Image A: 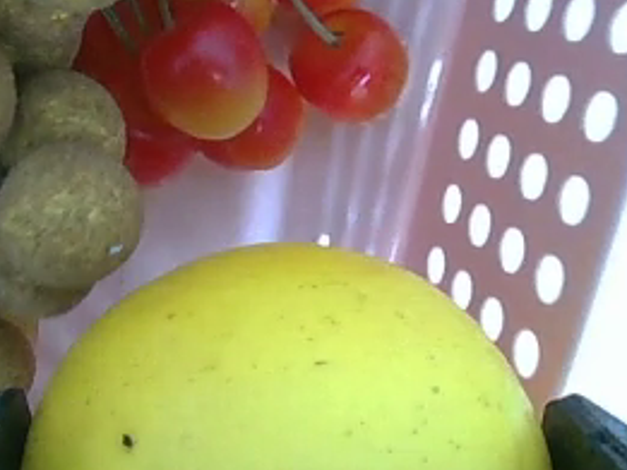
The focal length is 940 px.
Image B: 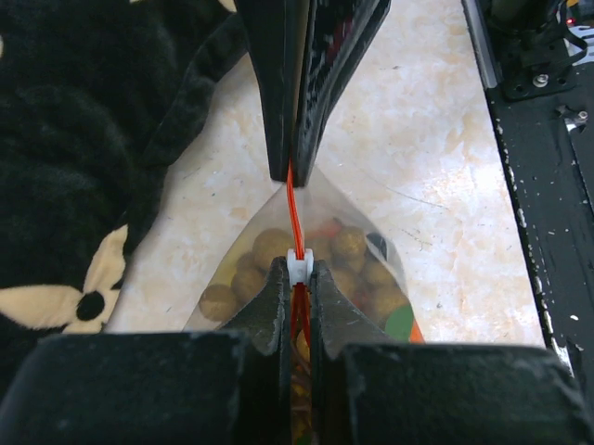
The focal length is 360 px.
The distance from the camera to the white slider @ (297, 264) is 131 mm.
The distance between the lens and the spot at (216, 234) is 395 mm.
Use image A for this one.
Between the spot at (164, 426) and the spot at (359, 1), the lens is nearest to the spot at (164, 426).
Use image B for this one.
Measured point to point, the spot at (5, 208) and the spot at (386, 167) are 338 mm apart.
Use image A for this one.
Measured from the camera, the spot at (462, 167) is 213 mm away.
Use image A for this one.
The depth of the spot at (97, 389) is 116 mm.
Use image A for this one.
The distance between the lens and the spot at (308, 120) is 223 mm.
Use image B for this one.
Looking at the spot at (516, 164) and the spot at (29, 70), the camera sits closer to the spot at (29, 70).
